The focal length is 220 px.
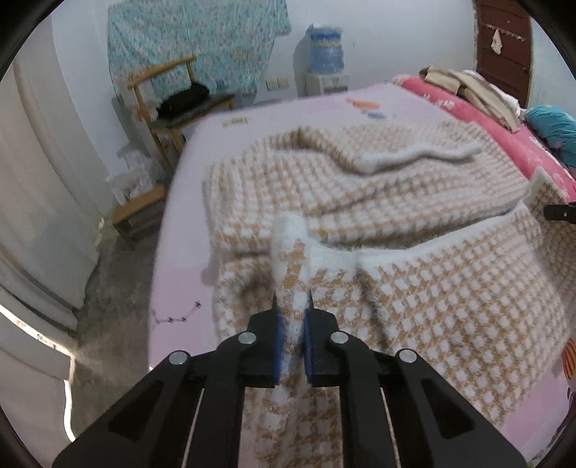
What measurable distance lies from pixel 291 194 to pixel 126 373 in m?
0.858

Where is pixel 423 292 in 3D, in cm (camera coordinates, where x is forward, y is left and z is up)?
(13.1, -9.7, -3.7)

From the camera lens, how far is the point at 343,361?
0.224 ft

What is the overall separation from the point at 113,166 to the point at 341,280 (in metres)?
1.598

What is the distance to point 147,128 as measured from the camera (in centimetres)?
114.9

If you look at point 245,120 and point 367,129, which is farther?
point 245,120

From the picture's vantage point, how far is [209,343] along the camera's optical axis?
15.3cm

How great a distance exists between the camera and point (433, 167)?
0.620 feet

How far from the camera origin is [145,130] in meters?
1.157

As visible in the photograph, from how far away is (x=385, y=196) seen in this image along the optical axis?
187 mm

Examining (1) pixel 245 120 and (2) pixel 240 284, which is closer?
(2) pixel 240 284

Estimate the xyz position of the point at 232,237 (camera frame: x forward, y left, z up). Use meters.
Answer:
(0.161, 0.040, 0.002)

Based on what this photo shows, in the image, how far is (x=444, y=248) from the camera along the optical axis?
0.145 meters

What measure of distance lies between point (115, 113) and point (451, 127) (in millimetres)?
1874

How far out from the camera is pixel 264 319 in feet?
0.309

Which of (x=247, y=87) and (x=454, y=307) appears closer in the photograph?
(x=454, y=307)

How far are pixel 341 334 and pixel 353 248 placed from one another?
0.096m
